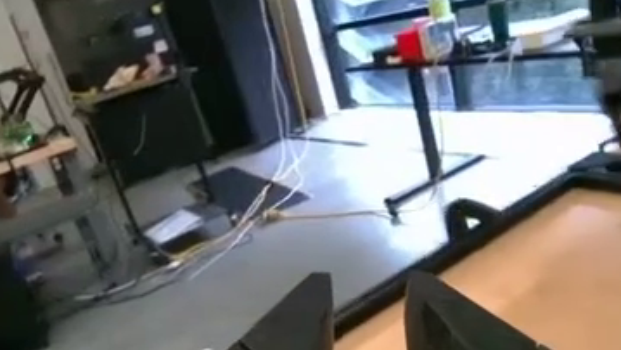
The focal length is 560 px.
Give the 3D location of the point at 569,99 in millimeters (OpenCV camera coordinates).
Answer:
(1628, -470, 3497)

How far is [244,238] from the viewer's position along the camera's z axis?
3.175 metres

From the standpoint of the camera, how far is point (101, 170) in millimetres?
3598

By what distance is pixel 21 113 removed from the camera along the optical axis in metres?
2.975

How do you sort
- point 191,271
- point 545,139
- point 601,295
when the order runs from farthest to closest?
point 545,139 > point 191,271 > point 601,295

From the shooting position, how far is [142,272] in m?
3.025

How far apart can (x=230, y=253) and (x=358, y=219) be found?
714 millimetres

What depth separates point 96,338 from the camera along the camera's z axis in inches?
98.29

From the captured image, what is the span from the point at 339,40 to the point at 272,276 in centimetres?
281.9

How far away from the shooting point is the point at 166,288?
9.199 ft

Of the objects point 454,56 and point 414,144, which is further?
point 414,144

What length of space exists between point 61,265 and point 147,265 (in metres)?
0.700

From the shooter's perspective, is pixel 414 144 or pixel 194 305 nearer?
pixel 194 305

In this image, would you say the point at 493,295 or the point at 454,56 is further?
the point at 454,56

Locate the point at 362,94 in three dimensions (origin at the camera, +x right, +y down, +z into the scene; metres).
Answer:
(0.464, -0.713, 5.031)

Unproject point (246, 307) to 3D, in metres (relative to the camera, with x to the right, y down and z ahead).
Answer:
(-0.277, 0.575, 2.411)

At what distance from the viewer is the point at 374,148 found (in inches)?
164.01

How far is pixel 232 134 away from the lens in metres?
4.824

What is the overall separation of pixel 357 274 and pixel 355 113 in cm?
295.6

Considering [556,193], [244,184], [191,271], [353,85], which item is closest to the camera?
[556,193]

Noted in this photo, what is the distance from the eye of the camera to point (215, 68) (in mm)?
4619

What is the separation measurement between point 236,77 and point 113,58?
1.546 metres

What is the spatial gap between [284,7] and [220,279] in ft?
9.412
